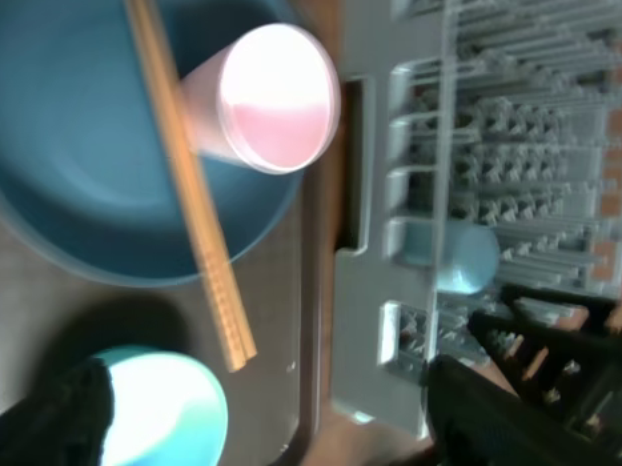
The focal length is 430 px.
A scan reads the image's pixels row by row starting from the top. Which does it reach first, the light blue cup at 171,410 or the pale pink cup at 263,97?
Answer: the pale pink cup
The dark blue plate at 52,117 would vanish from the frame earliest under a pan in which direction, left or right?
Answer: right
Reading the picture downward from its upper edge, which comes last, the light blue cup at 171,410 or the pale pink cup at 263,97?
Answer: the light blue cup
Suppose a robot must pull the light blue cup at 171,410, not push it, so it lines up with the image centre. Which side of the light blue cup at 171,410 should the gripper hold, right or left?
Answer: right
